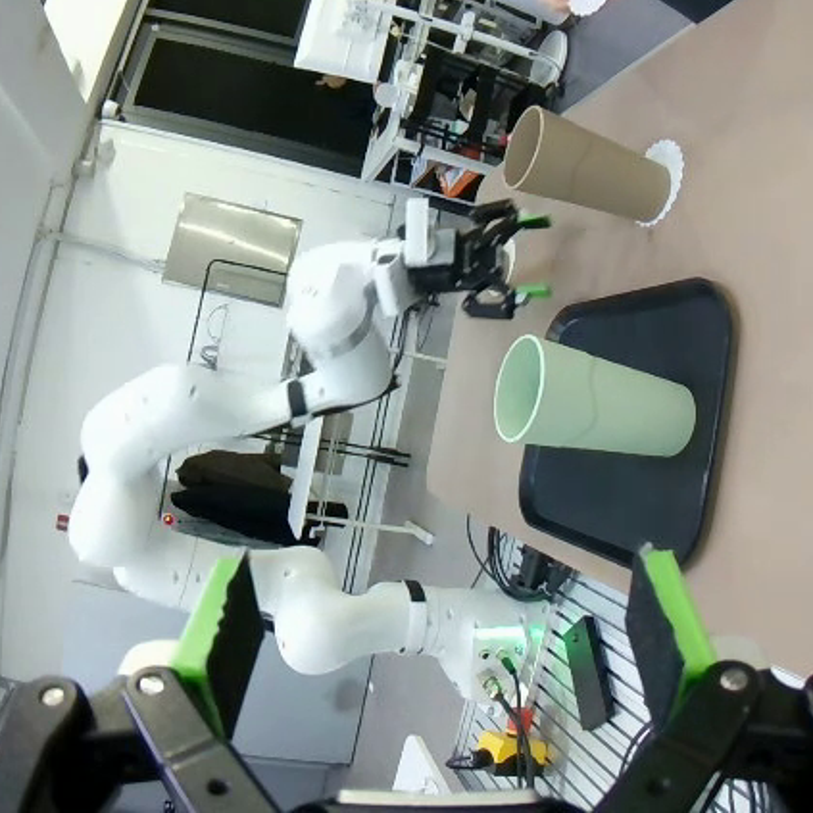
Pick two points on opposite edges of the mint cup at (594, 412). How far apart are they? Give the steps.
Real span ≈ 7.2 cm
Opposite edges: (591, 448), (599, 358)
Span in the image = √((599 - 591)² + (448 - 358)²) = 90 px
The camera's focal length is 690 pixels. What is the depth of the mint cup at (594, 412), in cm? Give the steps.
Depth = focal length · real span / span in the image = 690 · 7.2 / 90 = 55.2 cm
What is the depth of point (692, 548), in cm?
51.9
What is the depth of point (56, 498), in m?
3.96
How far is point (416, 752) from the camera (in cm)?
119.9
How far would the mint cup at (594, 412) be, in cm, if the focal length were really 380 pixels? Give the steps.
Depth = focal length · real span / span in the image = 380 · 7.2 / 90 = 30.4 cm
